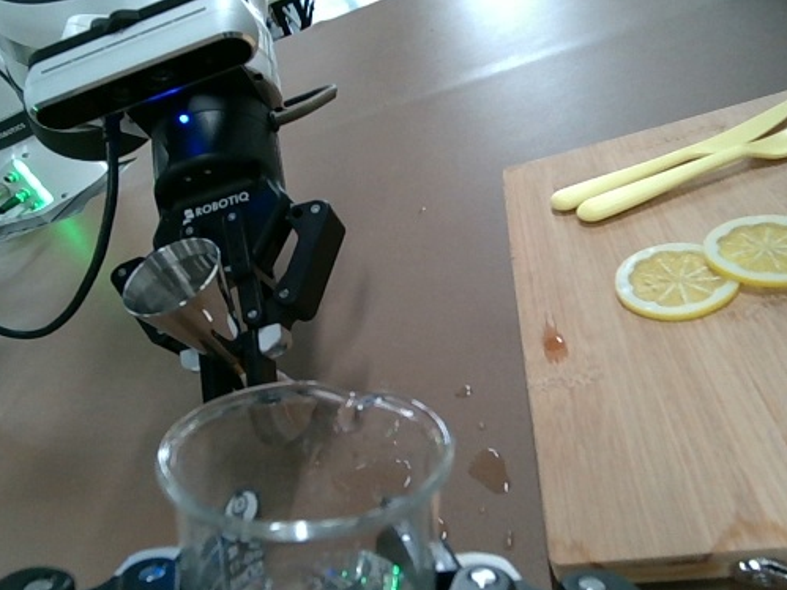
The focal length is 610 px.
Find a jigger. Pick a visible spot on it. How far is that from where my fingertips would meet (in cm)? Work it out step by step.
Where the fingertips would meet: at (326, 523), depth ≈ 16.4 cm
Jigger: at (175, 291), depth ≈ 30.2 cm
Forward = object depth - fingertip depth = 30.2 - 16.4 = 13.8 cm
Right of the fingertips ≈ -8.4 cm
Down from the fingertips ≈ -6.5 cm
Straight-line distance = sqrt(forward^2 + right^2 + down^2) = sqrt(13.8^2 + (-8.4)^2 + (-6.5)^2) = 17.4 cm
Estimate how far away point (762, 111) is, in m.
0.41
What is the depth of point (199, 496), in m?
0.14
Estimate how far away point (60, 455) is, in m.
0.43
